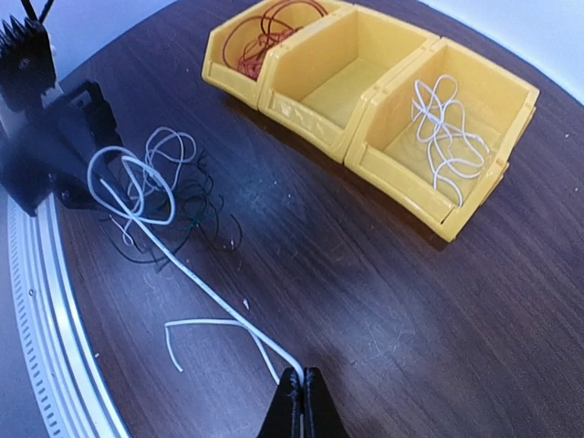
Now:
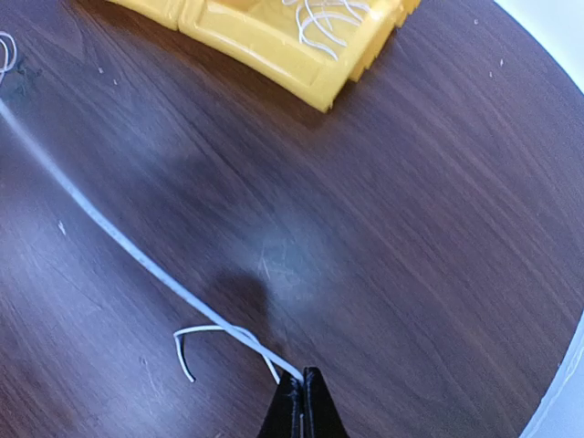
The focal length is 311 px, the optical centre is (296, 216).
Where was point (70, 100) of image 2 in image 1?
[251, 203]
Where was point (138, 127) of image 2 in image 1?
[311, 236]
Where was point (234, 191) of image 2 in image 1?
[383, 293]
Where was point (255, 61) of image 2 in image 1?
[403, 200]
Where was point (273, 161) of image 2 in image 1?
[410, 273]
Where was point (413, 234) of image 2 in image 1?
[502, 330]
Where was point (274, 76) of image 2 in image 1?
[416, 212]
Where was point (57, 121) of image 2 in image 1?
[240, 219]
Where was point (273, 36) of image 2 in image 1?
[417, 184]
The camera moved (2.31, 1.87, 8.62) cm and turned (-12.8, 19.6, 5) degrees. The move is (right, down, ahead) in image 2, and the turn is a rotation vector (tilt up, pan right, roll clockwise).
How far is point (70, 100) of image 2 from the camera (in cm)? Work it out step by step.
Same point in image 1: (251, 203)
Lens distortion: too large to triangulate
Depth by eye ≈ 18.2 cm
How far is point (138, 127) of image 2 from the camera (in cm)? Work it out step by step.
Same point in image 1: (311, 236)
Lens distortion: too large to triangulate
Depth by eye ≈ 18.4 cm
